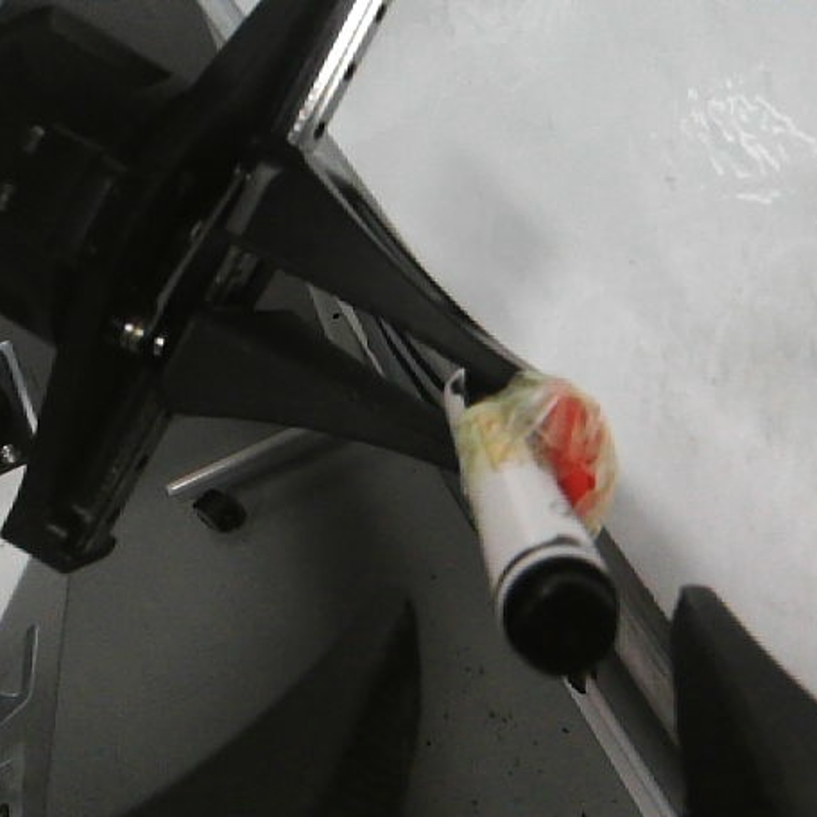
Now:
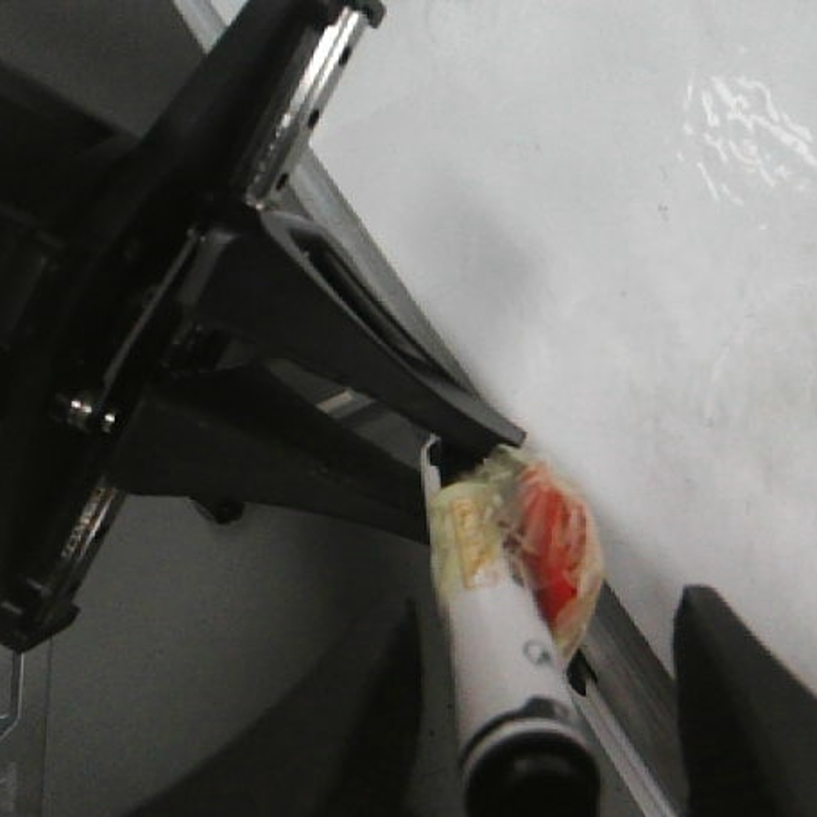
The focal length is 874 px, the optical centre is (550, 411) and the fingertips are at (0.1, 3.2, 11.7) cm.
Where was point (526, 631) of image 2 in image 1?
[551, 496]
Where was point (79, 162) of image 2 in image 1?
[140, 97]
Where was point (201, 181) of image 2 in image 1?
[246, 128]
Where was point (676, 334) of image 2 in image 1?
[682, 298]
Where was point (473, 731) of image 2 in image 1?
[504, 565]
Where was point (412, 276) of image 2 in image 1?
[428, 255]
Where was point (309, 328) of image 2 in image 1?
[340, 261]
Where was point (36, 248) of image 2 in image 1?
[102, 171]
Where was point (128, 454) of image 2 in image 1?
[176, 373]
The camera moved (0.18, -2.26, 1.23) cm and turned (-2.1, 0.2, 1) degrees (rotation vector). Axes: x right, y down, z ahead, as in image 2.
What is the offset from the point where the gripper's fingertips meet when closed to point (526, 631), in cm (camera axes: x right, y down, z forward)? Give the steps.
Same point in image 1: (551, 496)
Lens distortion: small
Corrected for the turn = (551, 496) rotated by (2.1, -0.2, -1) degrees = (549, 464)
Disparity in y = 464 − 631 = -167 px
Pixels from centre = 464 − 411 = 53 px
Depth = (focal length × move down − pixels from centre × move ahead) ÷ disparity = (874 × (-2.26) − 53 × 1.23) ÷ (-167) = (-1975.24 − 65.19) ÷ (-167) = -2040.43 ÷ (-167) = 12.2 cm
Right of the camera = (x − centre x) × depth ÷ focal length = (526 − 550) × 12.2 ÷ 874 = -0.3 cm
Down from the camera = (y − centre y) × depth ÷ focal length = (631 − 411) × 12.2 ÷ 874 = 3.1 cm
Offset = (right, down, depth) − fingertips = (-0.3, 3.1, 12.2) − (0.1, 3.2, 11.7) = (-0.4, -0.1, 0.5) cm
Between the fingers? maybe
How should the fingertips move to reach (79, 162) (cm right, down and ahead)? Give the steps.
Same point in image 1: (140, 97)
Lens distortion: small
Corrected for the turn = (140, 97) rotated by (2.1, -0.2, -1) degrees = (125, 67)
Disparity in y = 67 − 162 = -95 px
Pixels from centre = 67 − 411 = -344 px
Depth = (focal length × move down − pixels from centre × move ahead) ÷ disparity = (874 × (-2.26) − (-344) × 1.23) ÷ (-95) = (-1975.24 − (-423.12)) ÷ (-95) = -1552.12 ÷ (-95) = 16.3 cm
Right of the camera ≈ -8.6 cm
Down from the camera ≈ -4.6 cm
Offset = (right, down, depth) − fingertips = (-8.6, -4.6, 16.3) − (0.1, 3.2, 11.7) = (-8.7, -7.8, 4.6) cm
Between the fingers? no
